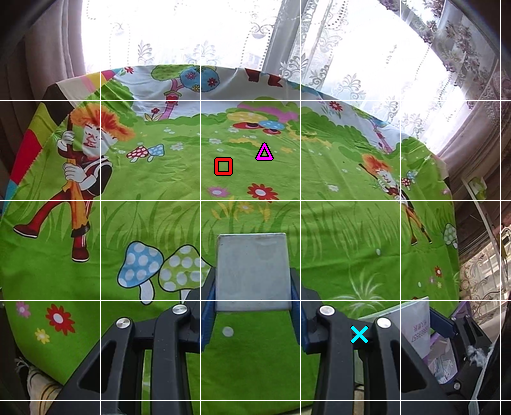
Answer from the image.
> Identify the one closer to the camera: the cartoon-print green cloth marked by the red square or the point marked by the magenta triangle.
The cartoon-print green cloth marked by the red square
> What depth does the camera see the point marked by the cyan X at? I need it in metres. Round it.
Roughly 0.06 meters
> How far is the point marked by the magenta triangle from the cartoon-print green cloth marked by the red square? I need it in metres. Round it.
Roughly 0.08 meters
